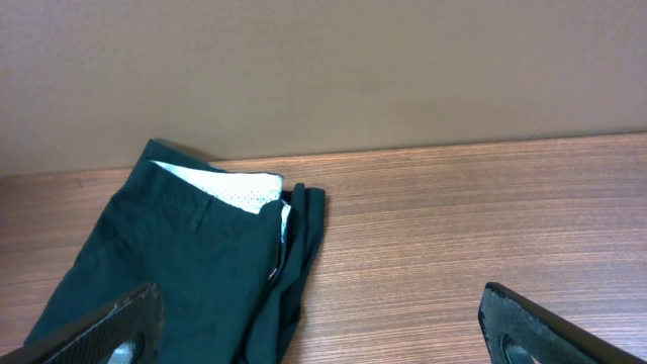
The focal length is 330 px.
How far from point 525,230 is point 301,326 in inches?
11.22

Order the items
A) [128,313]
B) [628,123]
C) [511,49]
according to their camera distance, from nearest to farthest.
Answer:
[128,313]
[511,49]
[628,123]

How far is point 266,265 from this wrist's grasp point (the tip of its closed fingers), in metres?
0.271

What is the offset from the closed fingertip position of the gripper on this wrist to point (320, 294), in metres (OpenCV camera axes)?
(-0.003, 0.094, 0.279)

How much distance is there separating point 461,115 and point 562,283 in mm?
221

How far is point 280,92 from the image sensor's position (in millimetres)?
370

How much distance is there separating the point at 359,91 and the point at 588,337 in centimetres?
33.8

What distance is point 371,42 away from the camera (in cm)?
31.8

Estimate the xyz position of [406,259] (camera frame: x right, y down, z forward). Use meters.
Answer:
(0.097, 0.090, 0.386)

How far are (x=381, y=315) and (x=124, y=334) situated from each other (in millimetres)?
317

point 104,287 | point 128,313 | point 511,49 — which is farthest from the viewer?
point 104,287

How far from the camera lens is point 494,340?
8.8 centimetres

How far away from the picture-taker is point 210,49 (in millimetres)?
317

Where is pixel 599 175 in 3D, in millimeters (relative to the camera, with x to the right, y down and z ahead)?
(355, -10, 418)

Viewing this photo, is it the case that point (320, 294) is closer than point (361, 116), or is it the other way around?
point (320, 294)

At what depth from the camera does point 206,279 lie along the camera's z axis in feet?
1.173

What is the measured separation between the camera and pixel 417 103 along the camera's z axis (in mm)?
394

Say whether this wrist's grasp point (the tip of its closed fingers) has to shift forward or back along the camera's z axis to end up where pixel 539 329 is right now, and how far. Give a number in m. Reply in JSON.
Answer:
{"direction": "back", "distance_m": 0.025}

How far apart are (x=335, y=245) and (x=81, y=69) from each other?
0.333m

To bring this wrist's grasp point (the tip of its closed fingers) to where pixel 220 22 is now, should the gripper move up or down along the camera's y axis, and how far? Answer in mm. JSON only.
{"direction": "up", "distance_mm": 178}

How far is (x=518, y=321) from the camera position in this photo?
0.077 metres

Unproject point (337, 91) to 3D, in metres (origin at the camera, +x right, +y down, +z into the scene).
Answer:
(0.015, -0.104, 0.373)

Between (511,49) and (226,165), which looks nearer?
(511,49)

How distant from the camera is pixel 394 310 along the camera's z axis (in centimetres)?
35.6

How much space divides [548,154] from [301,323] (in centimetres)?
39.1

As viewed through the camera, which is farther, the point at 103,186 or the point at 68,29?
the point at 103,186

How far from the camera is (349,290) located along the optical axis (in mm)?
373
